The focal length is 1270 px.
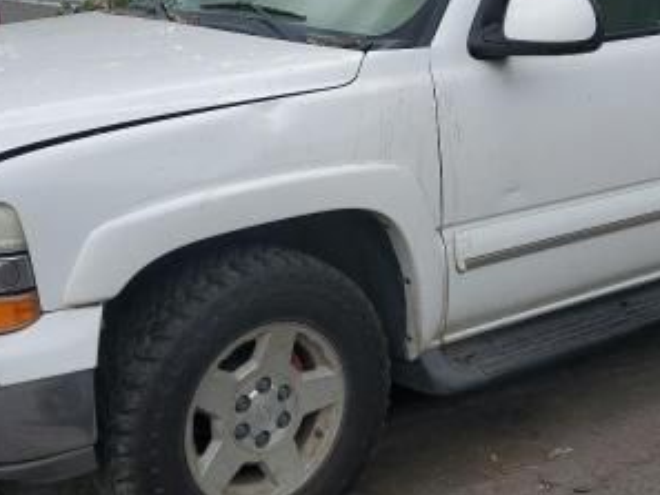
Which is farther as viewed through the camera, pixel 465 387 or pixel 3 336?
pixel 465 387

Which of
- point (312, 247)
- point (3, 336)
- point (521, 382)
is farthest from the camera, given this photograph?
point (521, 382)

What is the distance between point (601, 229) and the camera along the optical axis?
4.03m

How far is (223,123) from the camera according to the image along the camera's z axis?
3174mm

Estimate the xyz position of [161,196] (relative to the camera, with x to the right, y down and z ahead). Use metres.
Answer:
(-0.40, -0.12, 3.06)

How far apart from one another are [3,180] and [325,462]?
1221 millimetres

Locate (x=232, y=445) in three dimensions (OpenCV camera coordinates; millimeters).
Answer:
(-252, 511, 3342)

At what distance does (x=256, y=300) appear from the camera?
3.24 metres

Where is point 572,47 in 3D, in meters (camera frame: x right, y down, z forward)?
(0.69, -0.57, 3.55)

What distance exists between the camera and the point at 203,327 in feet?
10.4

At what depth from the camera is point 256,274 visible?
10.7ft

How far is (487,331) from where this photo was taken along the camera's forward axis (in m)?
3.92

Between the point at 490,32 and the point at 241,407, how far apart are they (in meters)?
1.30

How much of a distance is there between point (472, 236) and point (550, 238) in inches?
12.5

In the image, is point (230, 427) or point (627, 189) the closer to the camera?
point (230, 427)

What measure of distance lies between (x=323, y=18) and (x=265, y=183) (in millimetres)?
783

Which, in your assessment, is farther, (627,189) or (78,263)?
(627,189)

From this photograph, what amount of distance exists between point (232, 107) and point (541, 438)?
5.71 feet

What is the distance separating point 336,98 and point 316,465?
3.29 ft

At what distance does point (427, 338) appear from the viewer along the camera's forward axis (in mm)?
3735

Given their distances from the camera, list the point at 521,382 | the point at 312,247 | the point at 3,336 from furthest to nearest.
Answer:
the point at 521,382
the point at 312,247
the point at 3,336

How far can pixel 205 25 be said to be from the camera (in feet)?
13.2

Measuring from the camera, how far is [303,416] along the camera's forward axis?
3.49 metres
